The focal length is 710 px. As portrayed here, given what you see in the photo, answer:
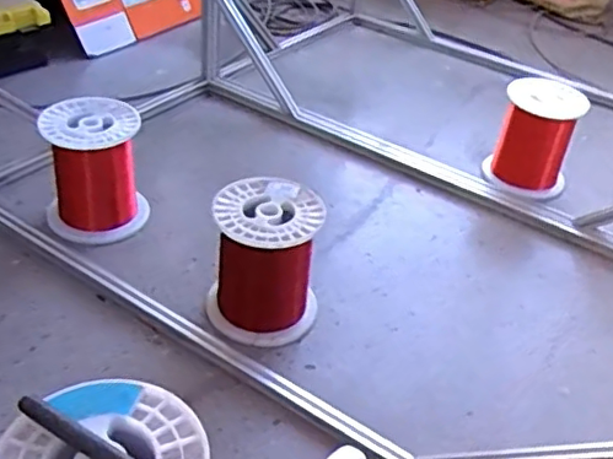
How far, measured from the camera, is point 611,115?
6.991 ft

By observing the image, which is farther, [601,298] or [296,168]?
[296,168]

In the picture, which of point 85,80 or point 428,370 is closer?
point 428,370

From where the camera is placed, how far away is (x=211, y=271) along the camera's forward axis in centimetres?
145.1

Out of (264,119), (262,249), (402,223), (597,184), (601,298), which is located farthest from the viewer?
(597,184)

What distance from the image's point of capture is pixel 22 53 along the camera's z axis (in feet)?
6.953

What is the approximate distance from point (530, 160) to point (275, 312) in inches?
33.07

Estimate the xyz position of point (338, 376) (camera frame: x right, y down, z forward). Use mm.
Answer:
(57, 263, 1265)

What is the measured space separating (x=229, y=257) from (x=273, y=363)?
0.212 metres

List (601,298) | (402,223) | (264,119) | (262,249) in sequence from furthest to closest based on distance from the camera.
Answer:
(264,119) > (402,223) > (601,298) > (262,249)

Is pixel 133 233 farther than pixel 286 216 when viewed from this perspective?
Yes

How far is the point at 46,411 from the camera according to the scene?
0.588 metres

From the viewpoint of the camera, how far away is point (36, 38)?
82.38 inches

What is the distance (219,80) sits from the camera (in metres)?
2.028

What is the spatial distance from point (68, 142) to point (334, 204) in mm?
609

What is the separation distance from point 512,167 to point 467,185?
0.428ft

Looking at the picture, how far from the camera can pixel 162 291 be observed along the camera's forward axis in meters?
1.401

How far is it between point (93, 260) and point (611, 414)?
101.2cm

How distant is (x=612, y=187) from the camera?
2105mm

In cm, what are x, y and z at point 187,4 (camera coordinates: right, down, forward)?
(-40.7, -77.0, 241.9)

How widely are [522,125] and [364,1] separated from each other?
112.0 centimetres

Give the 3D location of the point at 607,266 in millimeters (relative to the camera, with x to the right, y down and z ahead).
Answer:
(664, 83, 1559)

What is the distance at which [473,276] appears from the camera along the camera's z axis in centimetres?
151.7
